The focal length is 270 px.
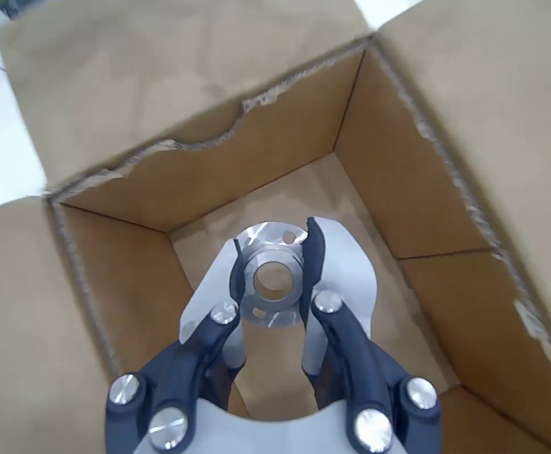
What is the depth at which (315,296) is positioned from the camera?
86 mm

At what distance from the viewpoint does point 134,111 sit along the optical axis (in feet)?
0.560

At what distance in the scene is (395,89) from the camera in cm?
15.9

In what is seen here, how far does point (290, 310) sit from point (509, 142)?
5.74 inches

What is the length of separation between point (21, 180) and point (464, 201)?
1.599ft

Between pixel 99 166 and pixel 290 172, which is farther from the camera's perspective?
pixel 290 172

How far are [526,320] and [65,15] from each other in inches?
13.66

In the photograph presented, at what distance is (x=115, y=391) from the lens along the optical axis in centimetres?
6.7

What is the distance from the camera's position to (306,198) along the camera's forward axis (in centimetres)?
31.0

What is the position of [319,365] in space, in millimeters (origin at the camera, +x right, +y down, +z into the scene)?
(14, 45, 84)

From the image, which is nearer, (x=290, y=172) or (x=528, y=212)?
(x=528, y=212)

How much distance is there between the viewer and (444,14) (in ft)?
0.484

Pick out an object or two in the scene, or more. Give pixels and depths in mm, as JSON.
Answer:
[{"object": "round metal flange", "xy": [271, 281], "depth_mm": 125}, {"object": "box floor", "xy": [399, 304], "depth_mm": 280}]

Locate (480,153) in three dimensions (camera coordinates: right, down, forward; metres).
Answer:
(0.109, -0.040, 0.140)

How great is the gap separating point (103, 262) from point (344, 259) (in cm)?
17.6

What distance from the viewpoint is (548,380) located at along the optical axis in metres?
0.136

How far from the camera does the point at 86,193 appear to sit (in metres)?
0.177

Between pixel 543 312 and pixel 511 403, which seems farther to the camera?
pixel 511 403
